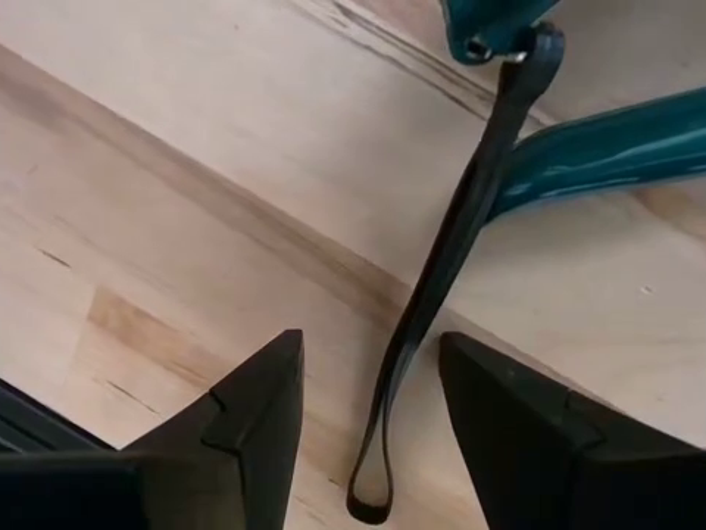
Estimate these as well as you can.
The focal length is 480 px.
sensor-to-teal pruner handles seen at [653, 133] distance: 3.1 inches.
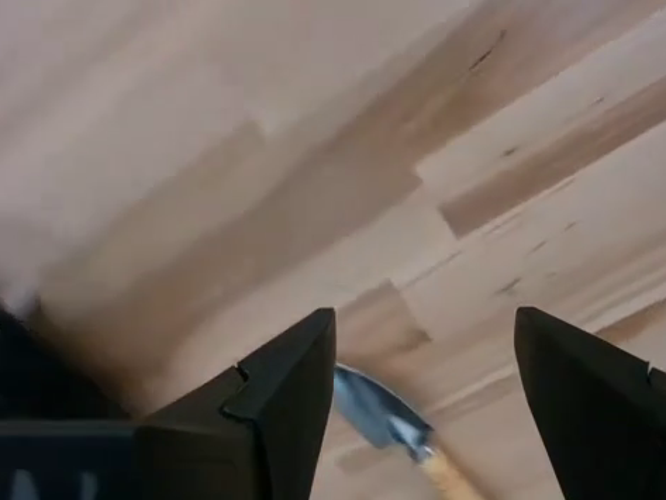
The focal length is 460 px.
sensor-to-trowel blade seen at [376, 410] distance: 10.3 inches.
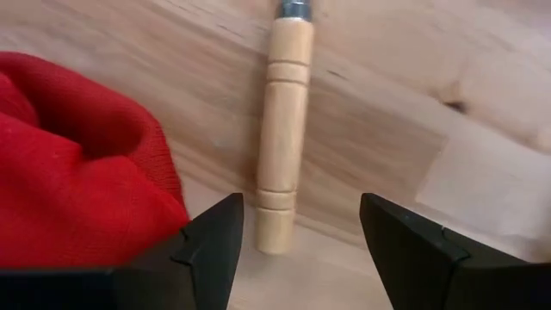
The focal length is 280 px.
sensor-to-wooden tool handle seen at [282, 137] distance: 4.6 inches.
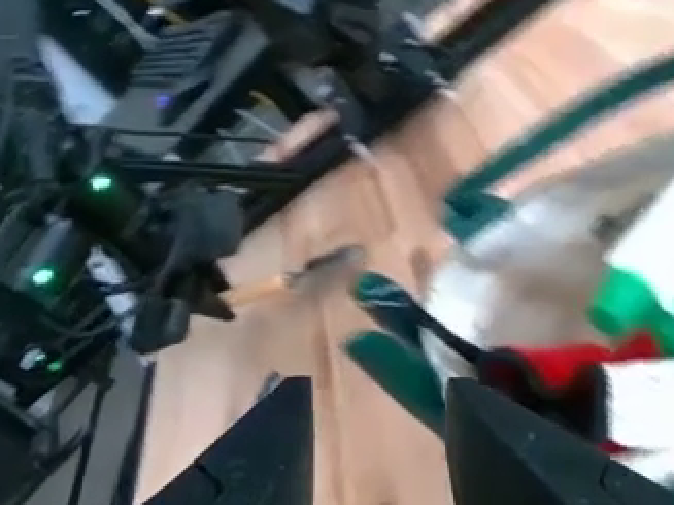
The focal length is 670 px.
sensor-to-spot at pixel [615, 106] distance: 10.8 inches.
